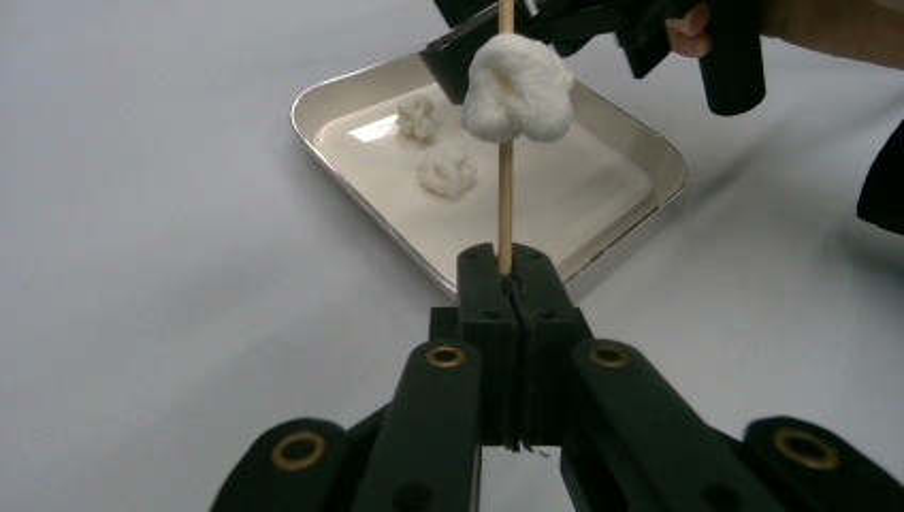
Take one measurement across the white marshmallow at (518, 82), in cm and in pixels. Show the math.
Actual span ≈ 1.8 cm
Edges: (515, 136), (521, 36)
Apparent span = √((521 − 515)² + (136 − 36)²) = 100 px
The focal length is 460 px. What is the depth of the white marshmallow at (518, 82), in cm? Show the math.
Distance from the camera = focal length × actual span ÷ apparent span = 460 × 1.8 ÷ 100 = 8.3 cm
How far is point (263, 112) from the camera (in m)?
0.232
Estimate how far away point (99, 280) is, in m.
0.163
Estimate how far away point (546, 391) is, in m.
0.075
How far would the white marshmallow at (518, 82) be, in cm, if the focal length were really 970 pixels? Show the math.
Distance from the camera = focal length × actual span ÷ apparent span = 970 × 1.8 ÷ 100 = 17.5 cm
